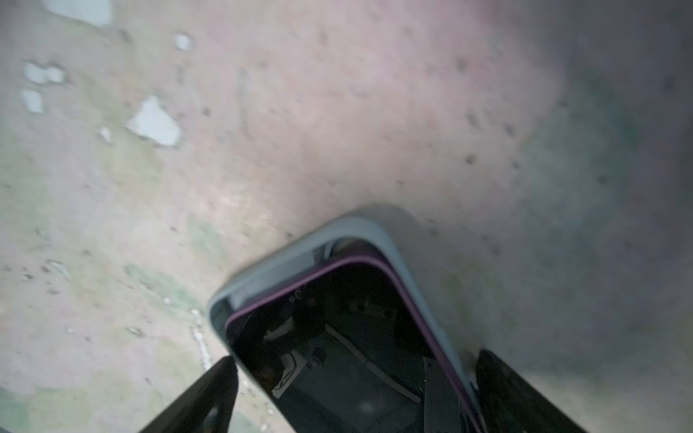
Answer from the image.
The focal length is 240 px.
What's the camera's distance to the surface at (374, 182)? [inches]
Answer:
around 3.0 in
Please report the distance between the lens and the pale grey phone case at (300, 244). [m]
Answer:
around 0.084 m
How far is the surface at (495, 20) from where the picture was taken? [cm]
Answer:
around 6.0 cm
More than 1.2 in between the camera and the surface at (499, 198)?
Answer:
yep
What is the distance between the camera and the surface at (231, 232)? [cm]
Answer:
around 8.8 cm
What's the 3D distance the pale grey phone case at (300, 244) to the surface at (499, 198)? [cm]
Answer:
around 6.5 cm
